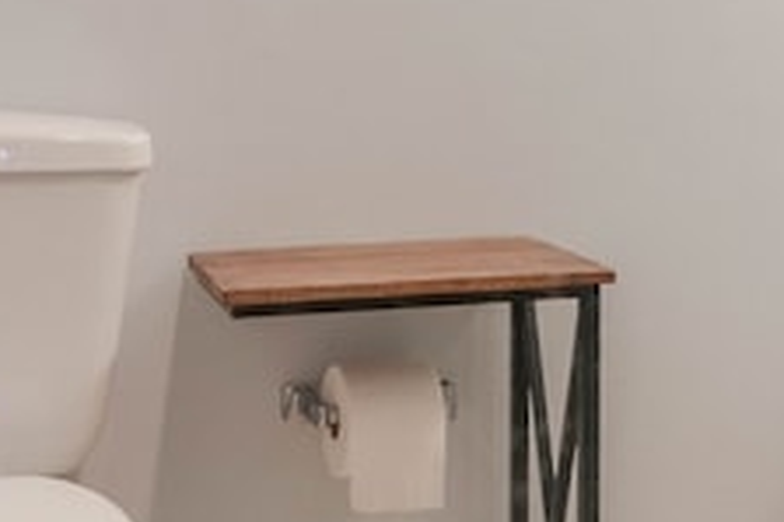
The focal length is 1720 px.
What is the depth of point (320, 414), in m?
2.373
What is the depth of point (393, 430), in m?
2.205
